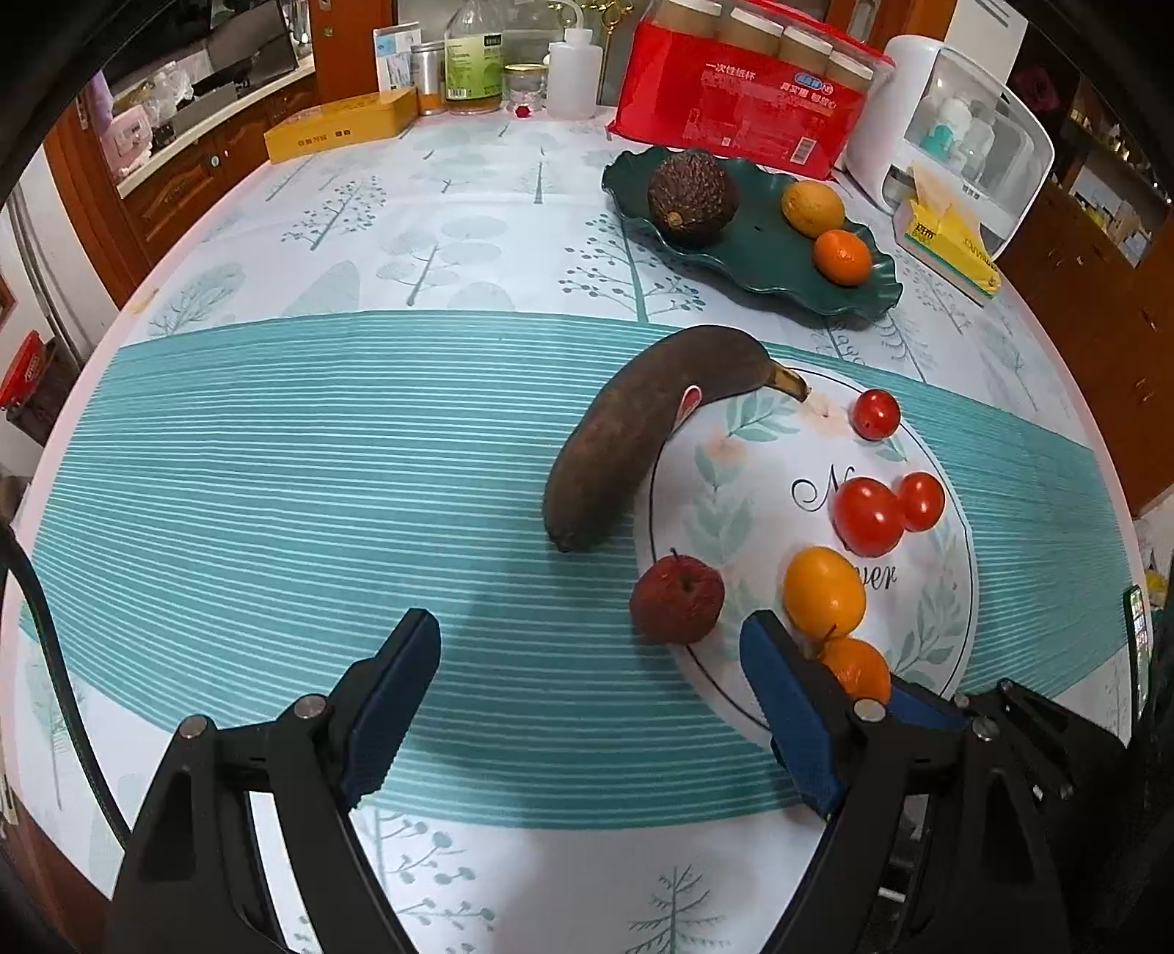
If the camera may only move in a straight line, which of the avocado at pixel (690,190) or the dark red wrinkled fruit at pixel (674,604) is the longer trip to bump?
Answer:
The avocado
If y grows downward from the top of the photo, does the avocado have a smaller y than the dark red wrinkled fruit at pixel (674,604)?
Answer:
Yes
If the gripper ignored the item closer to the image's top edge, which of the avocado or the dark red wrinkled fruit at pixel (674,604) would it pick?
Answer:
The dark red wrinkled fruit
